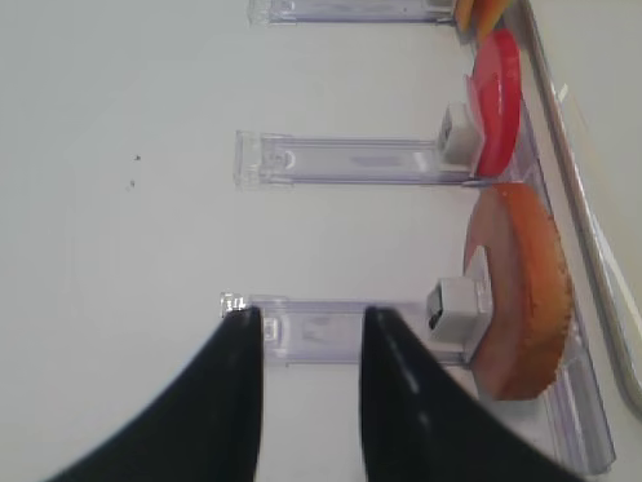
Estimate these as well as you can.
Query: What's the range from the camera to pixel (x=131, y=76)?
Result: approximately 40.5 centimeters
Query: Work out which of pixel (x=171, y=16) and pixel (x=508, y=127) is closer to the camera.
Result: pixel (x=508, y=127)
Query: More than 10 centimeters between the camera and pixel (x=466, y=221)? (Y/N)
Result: Y
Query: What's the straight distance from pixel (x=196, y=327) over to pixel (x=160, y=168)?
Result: approximately 10.4 centimeters
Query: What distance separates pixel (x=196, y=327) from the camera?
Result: approximately 31.6 centimeters
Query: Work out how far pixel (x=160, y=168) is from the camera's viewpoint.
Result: approximately 36.6 centimeters
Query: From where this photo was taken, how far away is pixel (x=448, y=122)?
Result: approximately 33.3 centimeters
